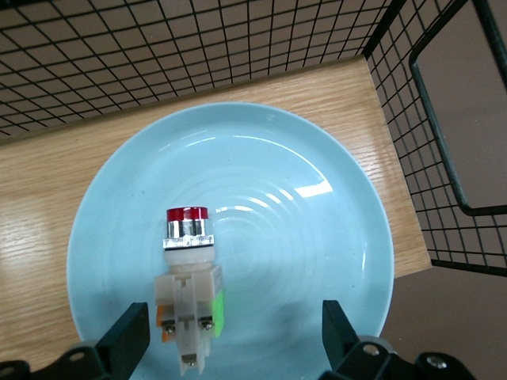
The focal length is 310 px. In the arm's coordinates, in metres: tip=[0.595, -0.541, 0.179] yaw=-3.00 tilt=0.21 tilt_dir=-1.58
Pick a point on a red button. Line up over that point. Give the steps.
Red button: pixel (190, 278)
Spot straight below the gripper: (238, 298)
Offset right in the picture ~ -0.022 m
Offset up in the picture ~ 0.019 m
Picture right, in the arm's axes = (cos(yaw), sin(yaw)) = (cos(-3.00), sin(-3.00)) = (-0.990, -0.141)
Picture up, in the arm's axes = (-sin(yaw), cos(yaw)) = (0.141, -0.990)
Move = offset right * picture right + offset up * picture up = -0.022 * (-0.990, -0.141) + 0.019 * (0.141, -0.990) = (0.024, -0.016) m
Target = tip + move = (0.595, -0.541) + (0.024, -0.016) = (0.619, -0.557) m
Length of the move = sqrt(0.024**2 + (-0.016)**2) = 0.029 m
Lined up to begin with (within 0.02 m)? 0.029 >= 0.02, so no
